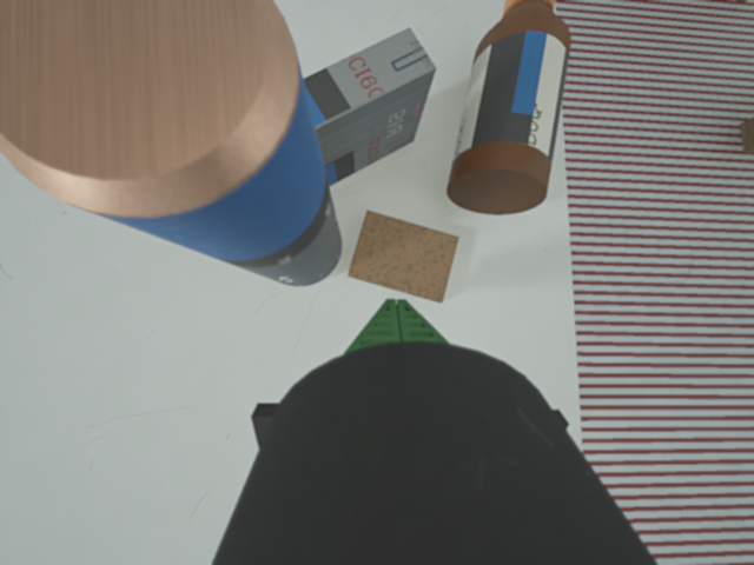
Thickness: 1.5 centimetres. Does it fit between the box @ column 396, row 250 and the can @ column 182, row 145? no
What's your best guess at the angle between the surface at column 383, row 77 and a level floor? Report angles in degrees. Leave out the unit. 0
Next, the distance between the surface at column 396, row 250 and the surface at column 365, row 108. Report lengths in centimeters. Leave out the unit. 7.7
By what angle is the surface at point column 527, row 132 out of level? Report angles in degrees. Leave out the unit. 1
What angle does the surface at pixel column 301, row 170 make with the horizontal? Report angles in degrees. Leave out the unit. 90
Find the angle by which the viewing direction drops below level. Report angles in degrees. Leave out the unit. 83
